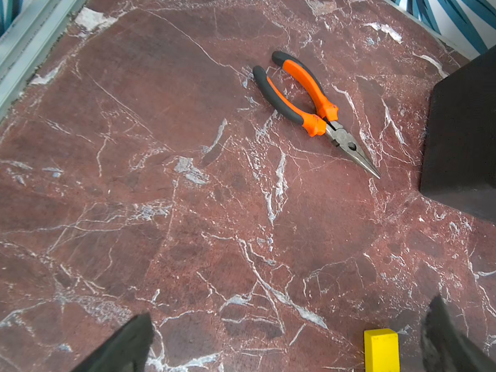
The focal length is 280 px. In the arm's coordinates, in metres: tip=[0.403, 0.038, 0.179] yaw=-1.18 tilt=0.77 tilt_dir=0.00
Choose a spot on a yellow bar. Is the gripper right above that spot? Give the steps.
Yellow bar: at (383, 365)
Spot straight below the gripper: (221, 271)
Gap right in the picture: about 0.150 m
Gap up in the picture: about -0.082 m
Picture right, in the arm's axes = (cos(yaw), sin(yaw)) = (cos(-1.18), sin(-1.18)) = (0.381, -0.925)
Picture up, in the arm's axes = (-sin(yaw), cos(yaw)) = (0.925, 0.381)
Move = gap right * picture right + gap up * picture up = 0.150 * (0.381, -0.925) + (-0.082) * (0.925, 0.381) = (-0.019, -0.170) m
New position = tip + move = (0.403, 0.038) + (-0.019, -0.170) = (0.384, -0.132) m
Length of the move = sqrt((-0.019)^2 + (-0.170)^2) = 0.171 m
Lined up (within 0.02 m)? 0.171 >= 0.02, so no
